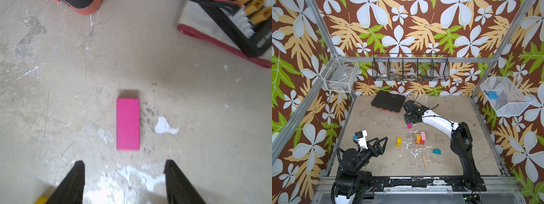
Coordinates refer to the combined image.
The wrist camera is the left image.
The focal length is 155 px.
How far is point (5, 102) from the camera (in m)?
0.217
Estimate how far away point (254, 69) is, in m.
0.204
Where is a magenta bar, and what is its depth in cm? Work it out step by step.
Pixel: (127, 124)
Opposite edges: (116, 124), (139, 124)
Size in pixels = 139 - 116 = 23 px
Actual size ≈ 2.9 cm
Depth = focal length × actual size / size in pixels = 155 × 2.9 / 23 = 19.5 cm
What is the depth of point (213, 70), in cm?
20.7
